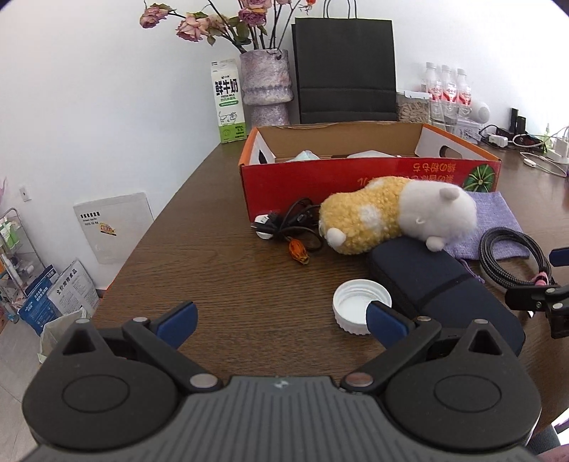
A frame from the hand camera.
What's the camera depth reading for the spot at pixel (317, 150) in inches? Use a full sentence.
Answer: In this image, the depth of the spot at pixel (317, 150) is roughly 18.6 inches.
Could you check which is nearer to the camera, the spot at pixel (296, 169) or the spot at pixel (266, 374)? Use a full sentence.
Answer: In this photo, of the spot at pixel (296, 169) and the spot at pixel (266, 374), the one closer to the camera is the spot at pixel (266, 374).
Could you work out the distance between the spot at pixel (317, 150) and the spot at pixel (266, 374) in inches? Use a full sentence.
Answer: The distance of the spot at pixel (317, 150) from the spot at pixel (266, 374) is about 16.2 inches.
